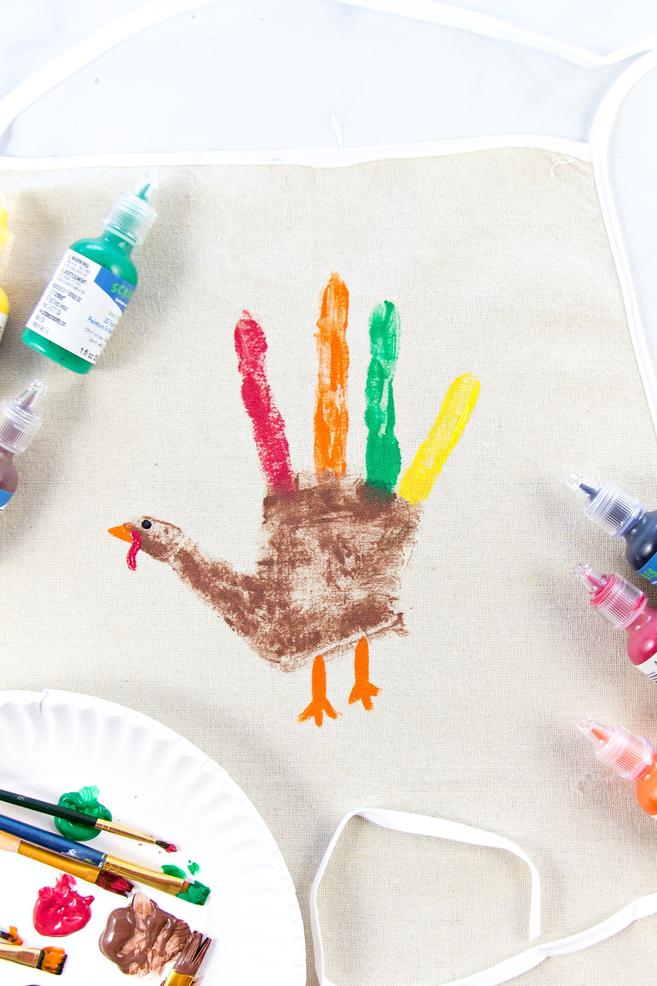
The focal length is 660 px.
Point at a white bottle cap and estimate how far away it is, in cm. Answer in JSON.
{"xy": [607, 504], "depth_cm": 30.7}
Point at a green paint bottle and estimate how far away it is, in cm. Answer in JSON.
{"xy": [93, 286], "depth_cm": 30.1}
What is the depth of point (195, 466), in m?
0.330
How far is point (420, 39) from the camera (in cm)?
33.7
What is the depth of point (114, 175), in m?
0.332
